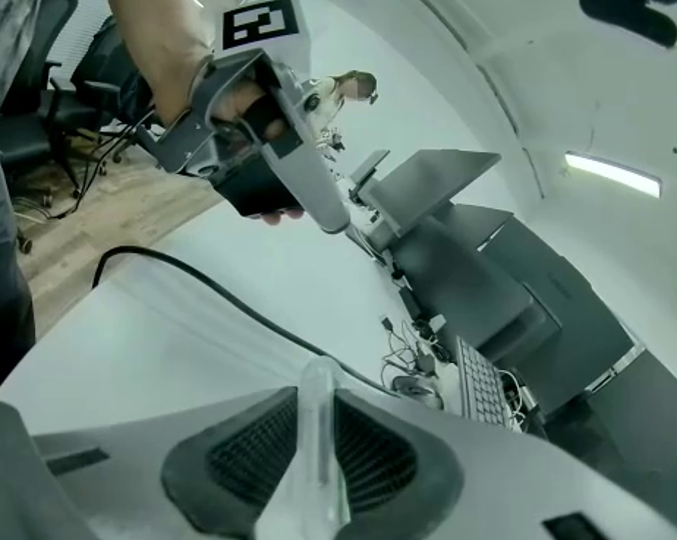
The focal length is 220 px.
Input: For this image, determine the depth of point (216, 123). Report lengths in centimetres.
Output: Roughly 14.0 cm from the viewpoint.
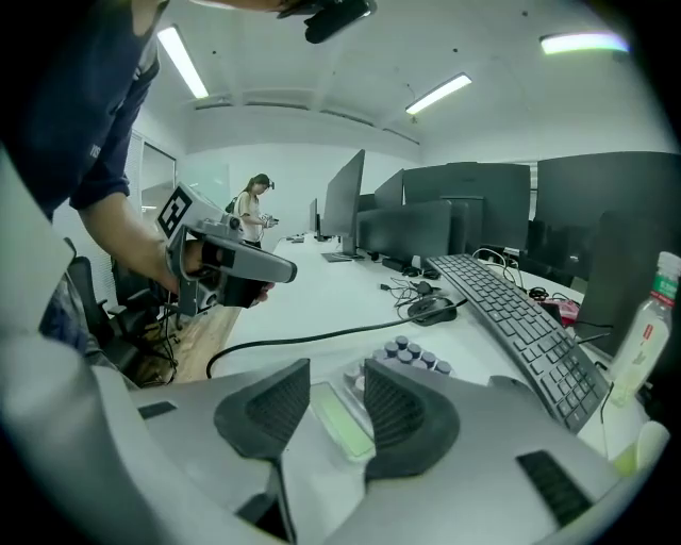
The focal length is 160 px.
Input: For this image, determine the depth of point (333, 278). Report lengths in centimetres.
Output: Roughly 52.7 cm from the viewpoint.
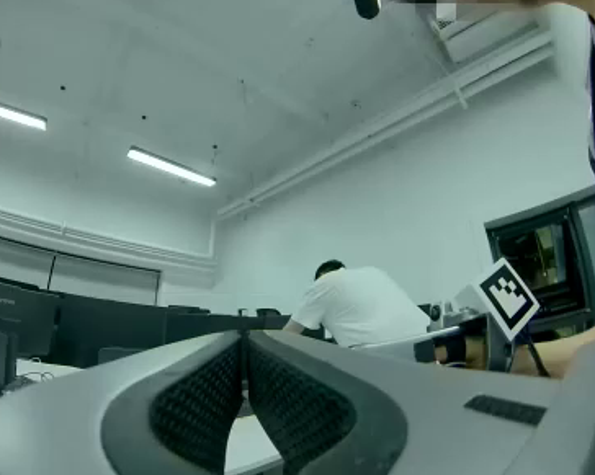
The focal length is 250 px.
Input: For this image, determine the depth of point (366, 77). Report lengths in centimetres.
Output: Roughly 235.8 cm from the viewpoint.
